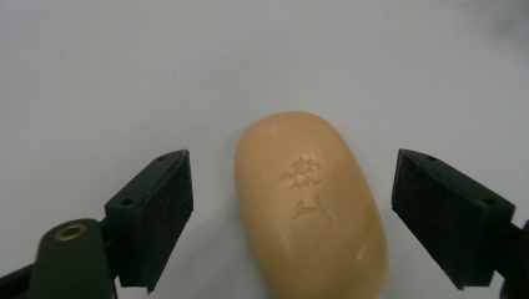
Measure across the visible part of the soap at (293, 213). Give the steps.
True span: about 5.4 cm
Edges: (246, 225), (371, 194)
Span in the image = sqrt((371 - 246)^2 + (225 - 194)^2) = 129 px
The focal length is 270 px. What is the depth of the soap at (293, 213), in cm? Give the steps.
Distance = focal length * true span / span in the image = 270 * 5.4 / 129 = 11.3 cm
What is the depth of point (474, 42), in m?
0.181
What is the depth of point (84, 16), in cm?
19.6
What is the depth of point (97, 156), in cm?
14.8
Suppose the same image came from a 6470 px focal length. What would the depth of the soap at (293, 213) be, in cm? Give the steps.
Distance = focal length * true span / span in the image = 6470 * 5.4 / 129 = 270.8 cm
